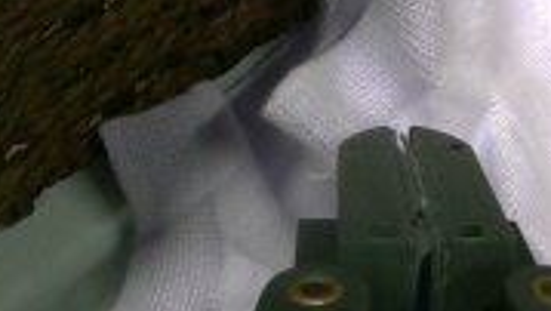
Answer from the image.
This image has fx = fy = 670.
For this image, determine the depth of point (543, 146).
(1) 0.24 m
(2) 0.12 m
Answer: 2
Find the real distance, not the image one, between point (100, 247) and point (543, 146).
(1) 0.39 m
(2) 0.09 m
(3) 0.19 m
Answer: 2
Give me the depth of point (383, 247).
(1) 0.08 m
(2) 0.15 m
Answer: 1
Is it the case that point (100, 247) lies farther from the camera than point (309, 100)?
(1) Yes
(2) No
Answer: 1
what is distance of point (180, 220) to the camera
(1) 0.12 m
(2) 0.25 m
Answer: 1
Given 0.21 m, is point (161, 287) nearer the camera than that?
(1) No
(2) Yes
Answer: 2
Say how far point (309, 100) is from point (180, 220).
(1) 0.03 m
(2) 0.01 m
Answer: 1
